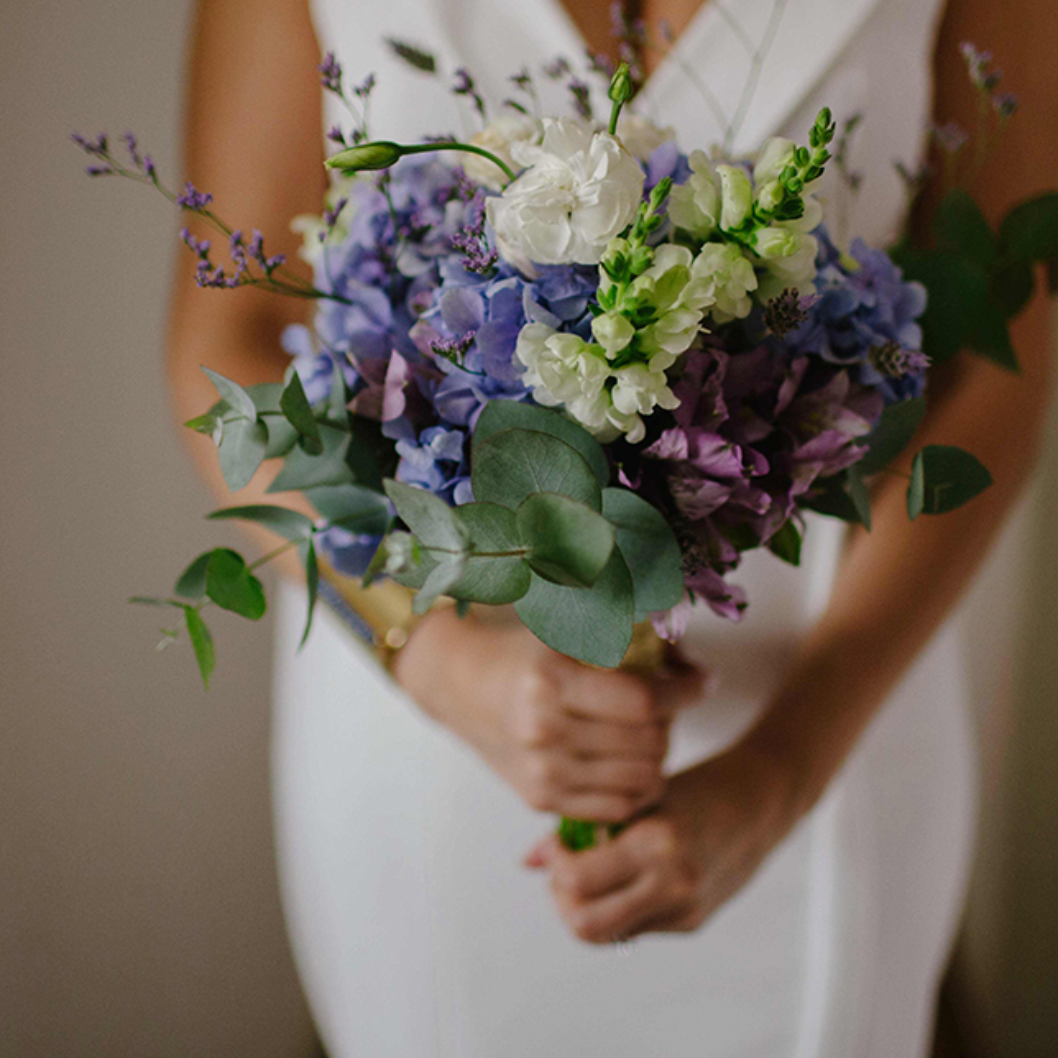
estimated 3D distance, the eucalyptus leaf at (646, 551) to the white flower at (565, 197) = 133 mm
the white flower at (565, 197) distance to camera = 506 mm
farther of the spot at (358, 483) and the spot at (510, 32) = the spot at (510, 32)
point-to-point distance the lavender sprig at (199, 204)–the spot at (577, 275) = 151 mm
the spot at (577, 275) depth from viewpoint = 531 mm
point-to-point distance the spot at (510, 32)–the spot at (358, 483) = 323 mm
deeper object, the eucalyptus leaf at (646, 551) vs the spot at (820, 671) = the spot at (820, 671)
